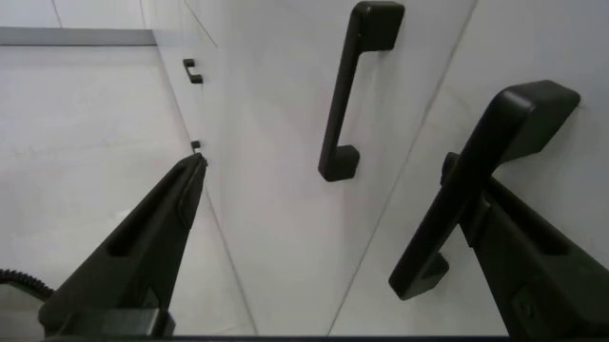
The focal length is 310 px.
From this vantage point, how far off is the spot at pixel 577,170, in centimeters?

About 8.3 centimetres.

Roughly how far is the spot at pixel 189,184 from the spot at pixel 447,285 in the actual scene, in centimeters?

About 11.1 centimetres.

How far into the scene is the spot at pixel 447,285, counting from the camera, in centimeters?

About 12.9 centimetres.

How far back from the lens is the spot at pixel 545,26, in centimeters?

About 8.4 centimetres.

